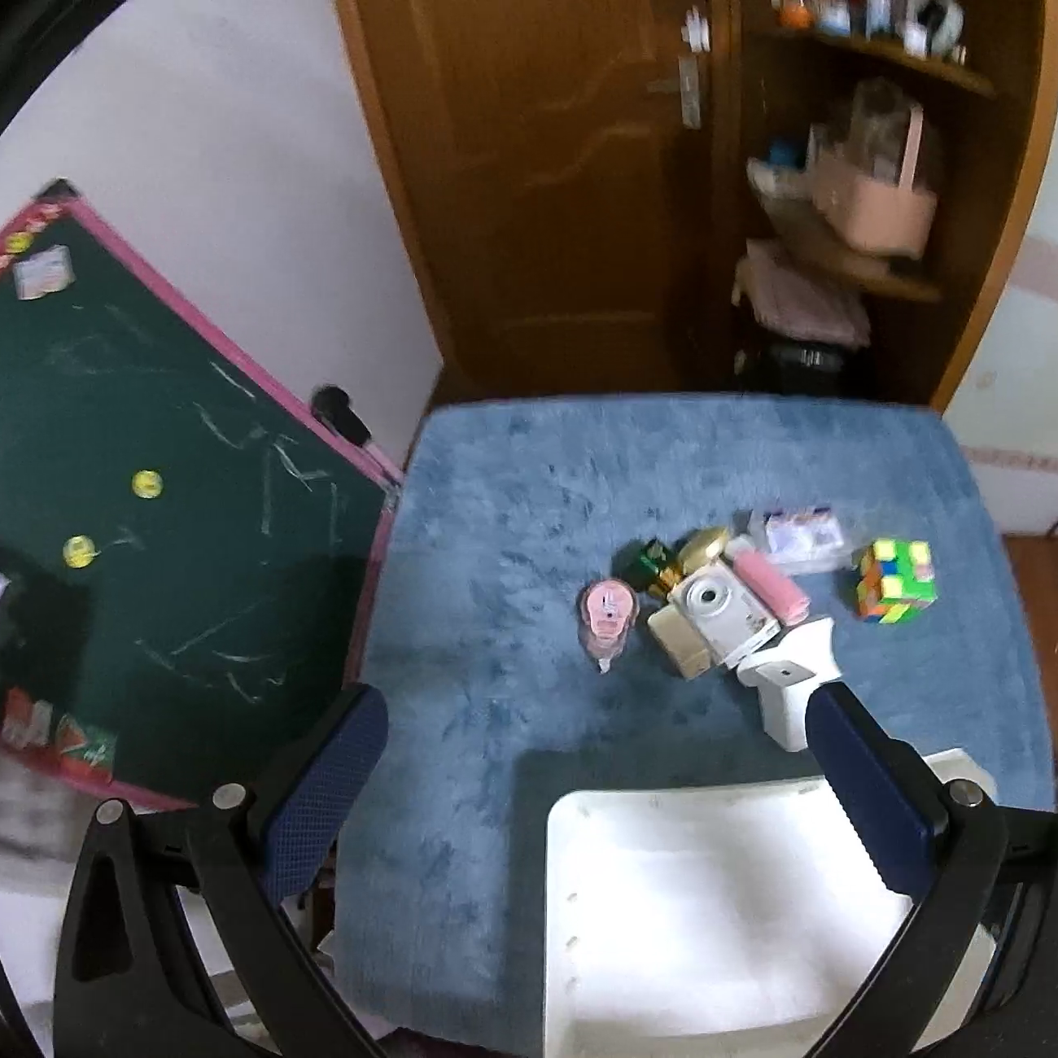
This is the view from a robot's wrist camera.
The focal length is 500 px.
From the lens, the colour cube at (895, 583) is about 14 in away.
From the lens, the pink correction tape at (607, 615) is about 16 in away.
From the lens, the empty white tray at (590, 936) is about 11 in away.
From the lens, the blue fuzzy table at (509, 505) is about 19 in away.
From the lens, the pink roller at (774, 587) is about 14 in away.
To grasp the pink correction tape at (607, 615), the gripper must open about 2 in.
